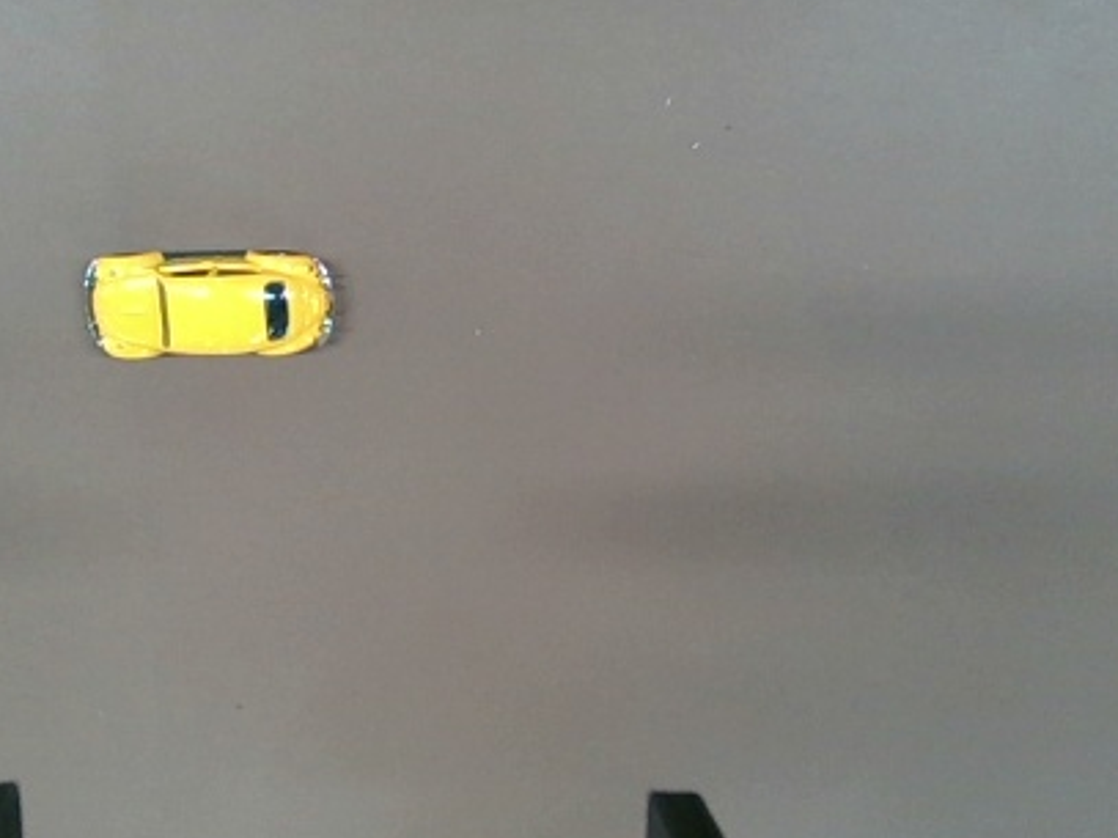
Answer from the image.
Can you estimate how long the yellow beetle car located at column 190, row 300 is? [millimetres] 109 mm
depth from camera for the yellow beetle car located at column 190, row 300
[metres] 0.460 m
